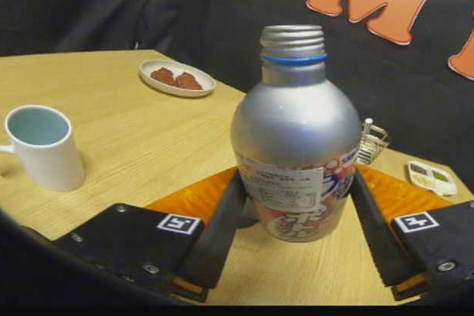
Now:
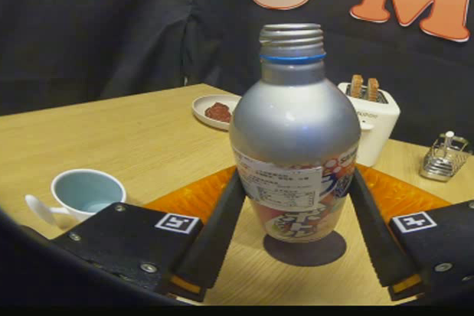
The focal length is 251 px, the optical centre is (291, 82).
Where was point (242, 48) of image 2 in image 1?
[198, 22]
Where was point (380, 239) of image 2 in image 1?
on the gripper
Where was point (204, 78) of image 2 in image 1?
[154, 44]
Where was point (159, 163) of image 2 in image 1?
[103, 114]
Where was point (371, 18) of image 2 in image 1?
[323, 11]
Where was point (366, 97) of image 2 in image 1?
hidden
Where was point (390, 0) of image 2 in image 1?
out of view
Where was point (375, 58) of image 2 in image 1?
hidden
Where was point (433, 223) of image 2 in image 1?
on the gripper
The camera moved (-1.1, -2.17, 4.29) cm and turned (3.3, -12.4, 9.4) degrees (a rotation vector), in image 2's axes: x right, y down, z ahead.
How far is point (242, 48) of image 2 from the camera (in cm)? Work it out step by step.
Same point in image 1: (198, 22)
Lens distortion: too large to triangulate
Depth ≈ 98.6 cm
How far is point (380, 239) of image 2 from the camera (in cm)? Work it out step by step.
Same point in image 1: it moves with the camera, so can't triangulate
Depth ≈ 7.5 cm
